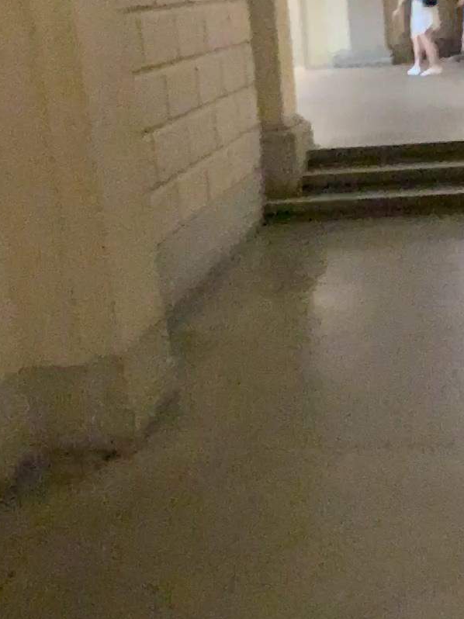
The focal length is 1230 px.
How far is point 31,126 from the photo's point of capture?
4.06m

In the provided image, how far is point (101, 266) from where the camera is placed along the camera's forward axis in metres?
4.24

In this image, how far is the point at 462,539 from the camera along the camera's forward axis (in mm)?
3351

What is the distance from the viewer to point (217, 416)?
452 centimetres

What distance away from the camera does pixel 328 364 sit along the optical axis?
4.96m

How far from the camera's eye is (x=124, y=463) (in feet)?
13.7
